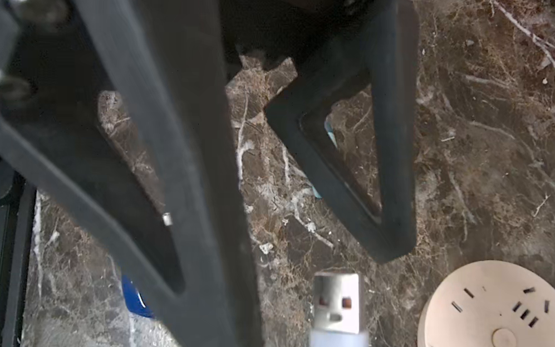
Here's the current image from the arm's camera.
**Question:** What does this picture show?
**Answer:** A black gripper is above a marbled brown surface with a USB plug and a round pale pink object with slots on it.

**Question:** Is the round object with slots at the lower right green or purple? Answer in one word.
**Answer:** Pink

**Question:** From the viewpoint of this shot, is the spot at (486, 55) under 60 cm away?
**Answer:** yep

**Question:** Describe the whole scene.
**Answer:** Black gripper fingers with triangular openings reach down over a brown and grey marbled surface with pale veins. A USB plug with a metal tip and white body is at the bottom, and a round, pale pink object with dark slots is at the lower right. Small parts of a blue object and a teal object show from behind the gripper, and something black runs along the left edge.

